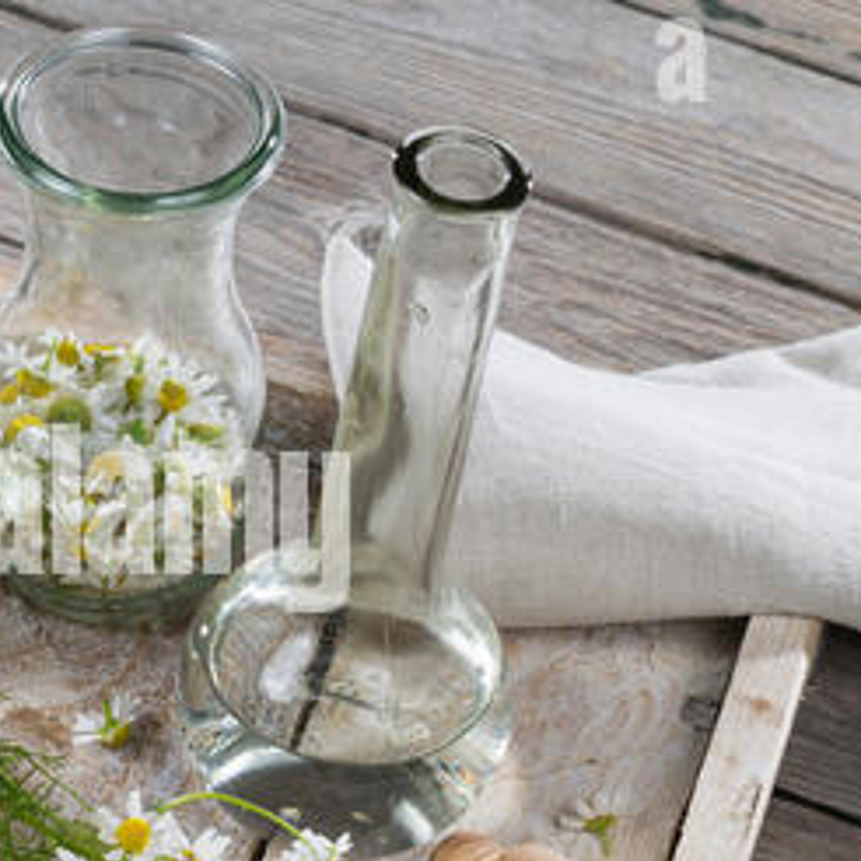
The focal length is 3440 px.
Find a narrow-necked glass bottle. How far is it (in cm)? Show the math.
Pixel: (372, 593)
Edges: (323, 831), (470, 131)
Size in the image = √((470 - 323)² + (831 - 131)²) = 715 px
Actual size ≈ 16.5 cm
Depth = focal length × actual size / size in the image = 3440 × 16.5 / 715 = 79.4 cm
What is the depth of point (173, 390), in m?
0.820
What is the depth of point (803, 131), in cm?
107.0
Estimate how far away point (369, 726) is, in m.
0.792
